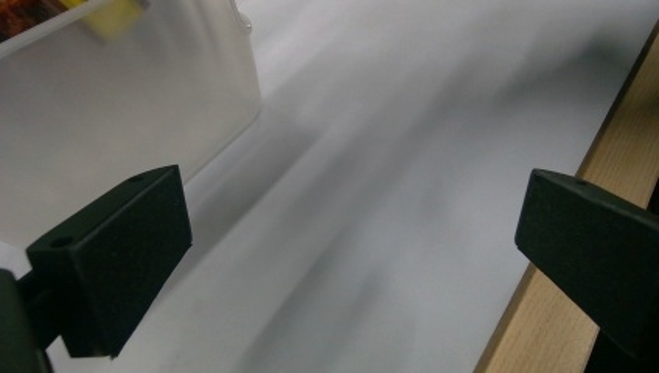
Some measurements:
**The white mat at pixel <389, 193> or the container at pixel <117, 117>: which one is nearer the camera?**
Closer: the container

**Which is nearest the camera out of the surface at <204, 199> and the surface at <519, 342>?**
The surface at <519, 342> sits closer.

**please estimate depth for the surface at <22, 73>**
Depth: 9.5cm.

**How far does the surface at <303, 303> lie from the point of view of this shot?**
The surface at <303, 303> sits about 13.3cm away.

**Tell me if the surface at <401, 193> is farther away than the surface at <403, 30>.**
no

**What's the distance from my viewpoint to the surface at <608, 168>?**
Estimated at 15.7cm.

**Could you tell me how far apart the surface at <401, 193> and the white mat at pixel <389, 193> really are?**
Around 0.6cm.

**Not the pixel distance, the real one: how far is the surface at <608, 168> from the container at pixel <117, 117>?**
Looks like 21.4cm.

